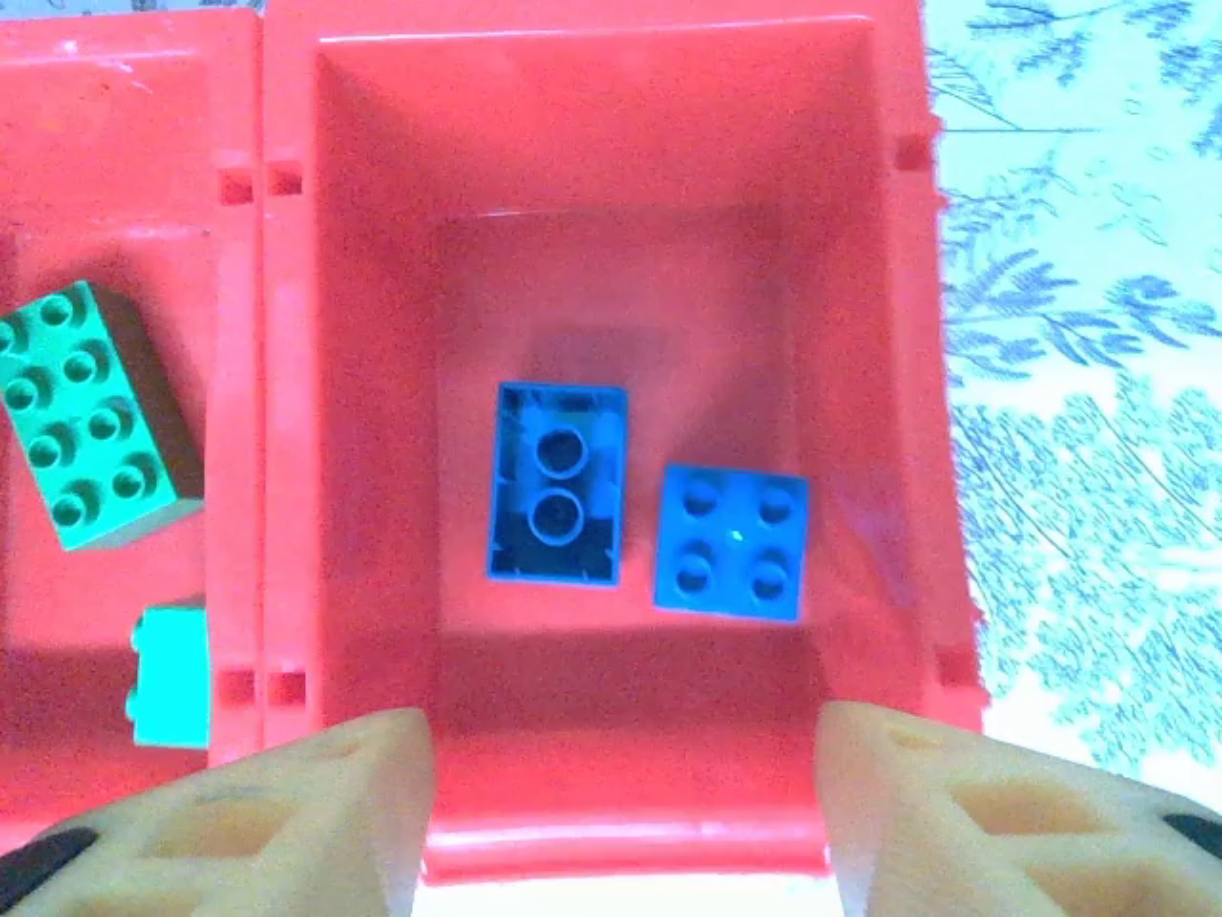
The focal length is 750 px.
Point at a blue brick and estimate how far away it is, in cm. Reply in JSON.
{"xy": [562, 434], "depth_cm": 18.2}
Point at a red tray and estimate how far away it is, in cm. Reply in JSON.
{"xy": [673, 201], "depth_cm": 20.2}
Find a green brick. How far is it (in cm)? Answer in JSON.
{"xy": [104, 438], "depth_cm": 18.5}
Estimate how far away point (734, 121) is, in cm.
16.3
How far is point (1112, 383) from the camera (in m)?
0.203
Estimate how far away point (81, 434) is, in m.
0.187
